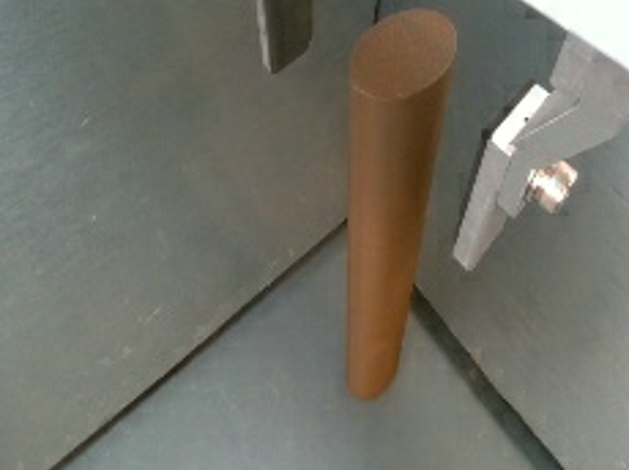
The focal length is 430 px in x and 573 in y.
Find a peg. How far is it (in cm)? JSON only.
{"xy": [389, 209], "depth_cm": 12.6}
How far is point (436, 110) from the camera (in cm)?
11.2
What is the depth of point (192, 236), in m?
0.22
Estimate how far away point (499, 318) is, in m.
0.21
